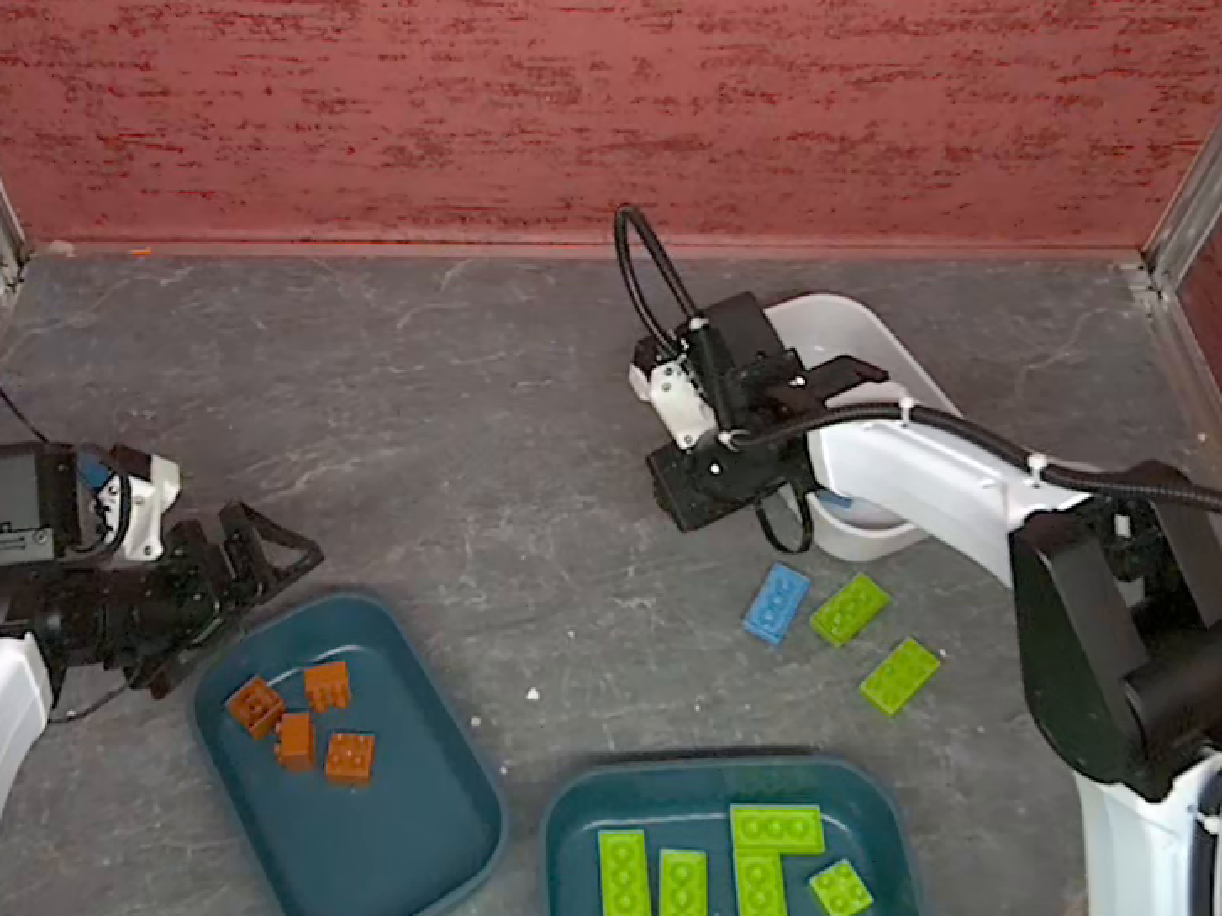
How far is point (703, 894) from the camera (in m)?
0.832
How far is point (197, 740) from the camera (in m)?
0.852
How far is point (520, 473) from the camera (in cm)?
107.6
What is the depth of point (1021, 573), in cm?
56.7
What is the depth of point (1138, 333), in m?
1.204
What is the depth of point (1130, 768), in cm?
54.9
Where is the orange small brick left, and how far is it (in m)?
(261, 710), 0.904 m
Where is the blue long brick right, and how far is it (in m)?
(784, 590), 1.002 m
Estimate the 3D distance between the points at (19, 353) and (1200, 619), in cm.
100.7
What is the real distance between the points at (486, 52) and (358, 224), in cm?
26.0
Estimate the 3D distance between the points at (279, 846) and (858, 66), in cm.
81.2
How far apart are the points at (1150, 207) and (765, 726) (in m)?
0.712
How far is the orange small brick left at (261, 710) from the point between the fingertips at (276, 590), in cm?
12.4
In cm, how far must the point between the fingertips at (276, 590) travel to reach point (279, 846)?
18.1
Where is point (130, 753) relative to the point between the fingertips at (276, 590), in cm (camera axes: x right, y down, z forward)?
-12.3, 13.4, 6.8
